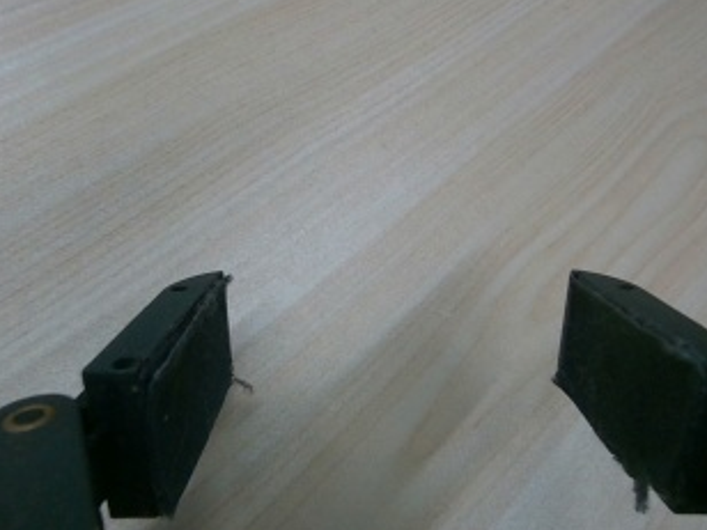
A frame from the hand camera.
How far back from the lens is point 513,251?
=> Approx. 5.4 in.
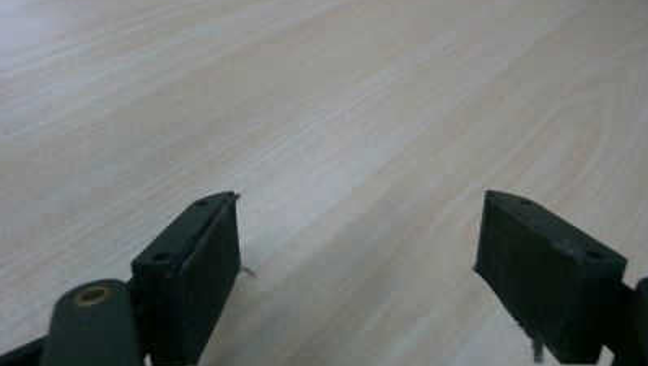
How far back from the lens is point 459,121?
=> Approx. 6.5 in.
